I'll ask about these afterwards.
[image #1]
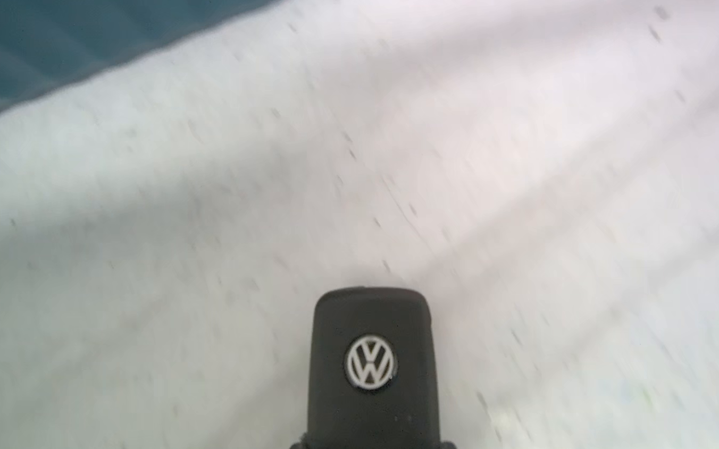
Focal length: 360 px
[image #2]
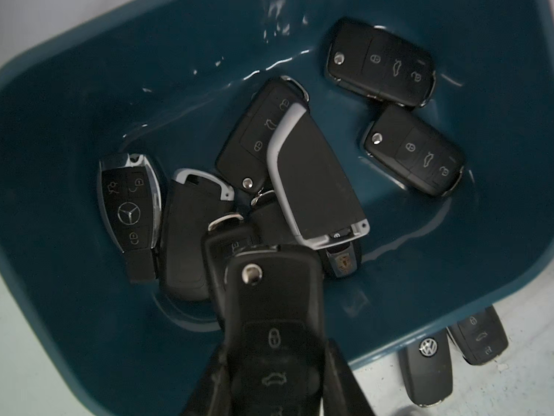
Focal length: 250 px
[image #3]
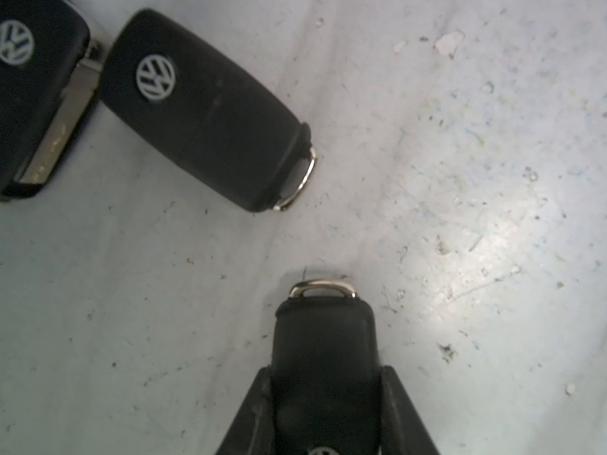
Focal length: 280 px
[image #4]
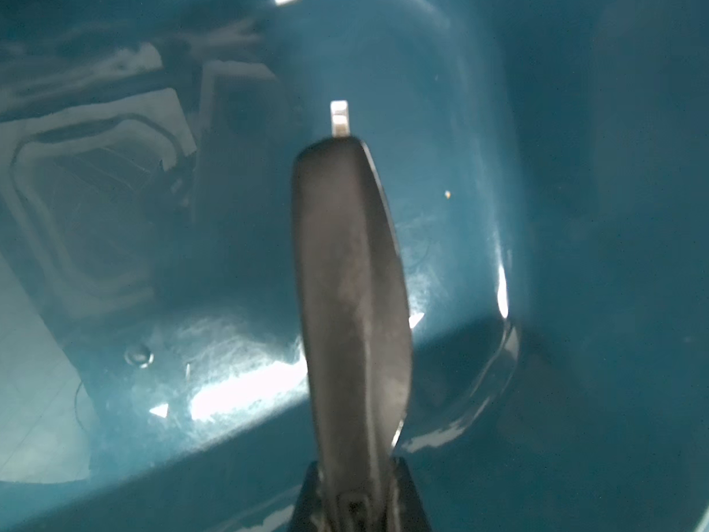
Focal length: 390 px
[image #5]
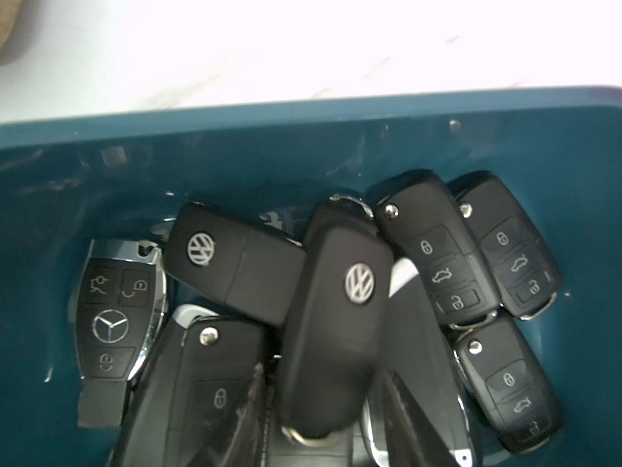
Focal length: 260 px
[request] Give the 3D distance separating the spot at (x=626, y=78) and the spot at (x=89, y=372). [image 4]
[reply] 0.13 m
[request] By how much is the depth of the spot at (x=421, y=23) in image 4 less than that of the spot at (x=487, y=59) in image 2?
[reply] 0.04 m
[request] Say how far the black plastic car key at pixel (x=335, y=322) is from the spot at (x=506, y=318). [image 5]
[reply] 0.08 m
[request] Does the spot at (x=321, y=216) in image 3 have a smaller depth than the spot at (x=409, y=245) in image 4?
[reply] yes
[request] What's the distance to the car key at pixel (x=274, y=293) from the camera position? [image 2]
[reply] 0.08 m
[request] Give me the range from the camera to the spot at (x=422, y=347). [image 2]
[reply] 0.17 m
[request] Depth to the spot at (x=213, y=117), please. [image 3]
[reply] 0.08 m
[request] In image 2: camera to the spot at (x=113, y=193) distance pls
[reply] 0.14 m
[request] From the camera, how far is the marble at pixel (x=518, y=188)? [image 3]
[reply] 0.08 m
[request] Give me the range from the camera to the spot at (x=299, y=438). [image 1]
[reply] 0.10 m
